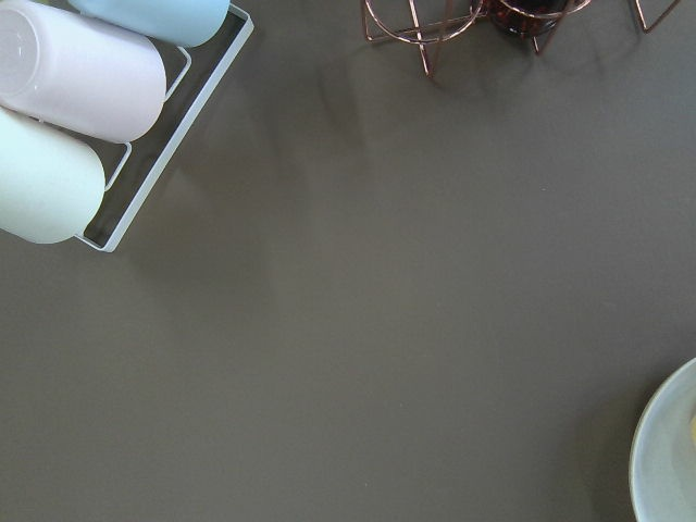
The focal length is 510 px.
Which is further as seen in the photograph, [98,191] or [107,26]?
[98,191]

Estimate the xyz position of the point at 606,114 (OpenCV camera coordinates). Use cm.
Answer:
(20.6, -11.9, 40.3)

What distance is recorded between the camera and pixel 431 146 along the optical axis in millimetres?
409

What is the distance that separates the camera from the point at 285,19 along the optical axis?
16.83 inches

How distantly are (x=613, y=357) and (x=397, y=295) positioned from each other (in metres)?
0.171

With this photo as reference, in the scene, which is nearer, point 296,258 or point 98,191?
point 98,191

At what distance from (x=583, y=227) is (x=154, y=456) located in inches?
15.00

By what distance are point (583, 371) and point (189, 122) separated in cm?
37.1

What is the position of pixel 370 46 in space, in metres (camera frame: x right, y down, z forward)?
(0.018, -0.181, 0.421)

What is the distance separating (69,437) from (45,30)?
30.3 cm

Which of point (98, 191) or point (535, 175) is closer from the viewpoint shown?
point (98, 191)

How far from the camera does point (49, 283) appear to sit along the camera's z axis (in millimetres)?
418

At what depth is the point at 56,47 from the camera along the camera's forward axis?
27.0 centimetres

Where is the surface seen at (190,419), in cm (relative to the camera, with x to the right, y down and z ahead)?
(-12.5, 12.3, 40.0)

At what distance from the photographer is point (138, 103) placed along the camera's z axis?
322 mm

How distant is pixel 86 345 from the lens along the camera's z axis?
0.410 m

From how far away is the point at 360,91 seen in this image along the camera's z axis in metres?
0.417

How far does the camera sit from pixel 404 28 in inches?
16.52

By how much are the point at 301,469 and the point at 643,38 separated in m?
0.438

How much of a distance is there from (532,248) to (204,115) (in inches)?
11.34

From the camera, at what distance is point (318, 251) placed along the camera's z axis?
0.406 meters

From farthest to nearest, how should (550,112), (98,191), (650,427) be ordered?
(550,112) > (650,427) > (98,191)

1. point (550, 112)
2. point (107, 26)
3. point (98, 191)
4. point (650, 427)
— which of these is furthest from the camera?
point (550, 112)
